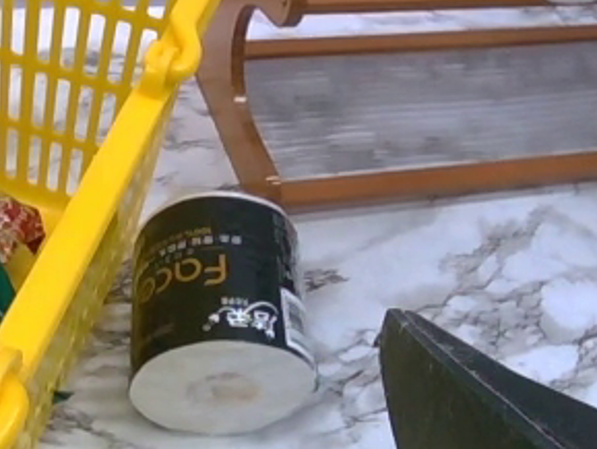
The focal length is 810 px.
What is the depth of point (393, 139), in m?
0.667
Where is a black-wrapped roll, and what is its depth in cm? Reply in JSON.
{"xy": [220, 344], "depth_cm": 39.9}
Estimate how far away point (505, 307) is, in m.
0.567
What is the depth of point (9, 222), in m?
0.485
